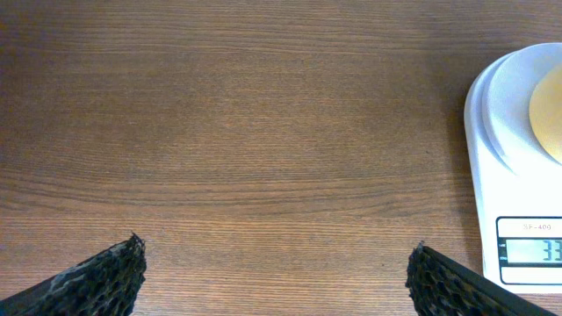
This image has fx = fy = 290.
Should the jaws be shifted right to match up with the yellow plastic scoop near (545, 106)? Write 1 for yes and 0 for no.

1

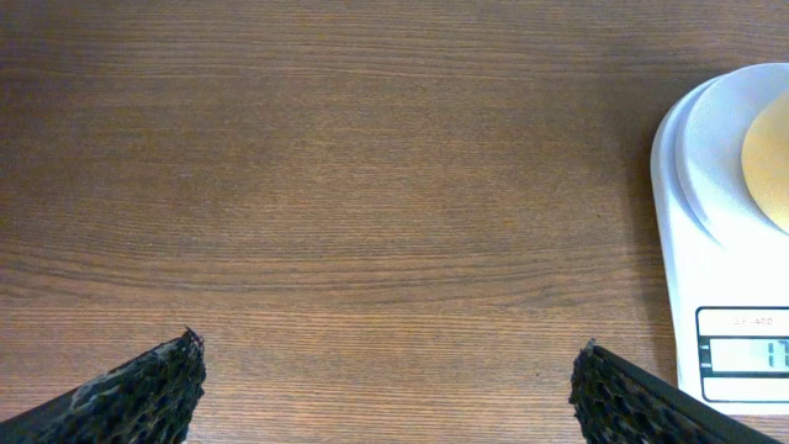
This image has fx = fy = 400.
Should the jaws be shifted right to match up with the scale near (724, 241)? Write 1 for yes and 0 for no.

1

